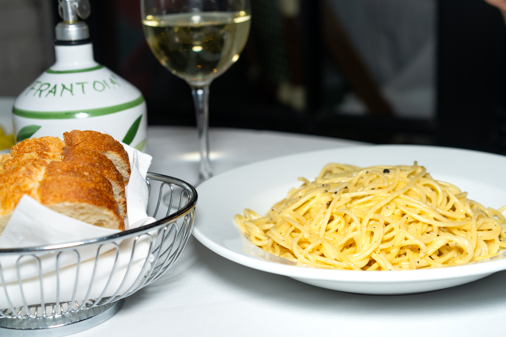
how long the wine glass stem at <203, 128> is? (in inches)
Approximately 2.9 inches.
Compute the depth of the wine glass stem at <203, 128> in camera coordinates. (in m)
0.604 metres, roughly.
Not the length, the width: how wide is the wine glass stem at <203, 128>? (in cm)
My estimate is 0.9 centimetres.
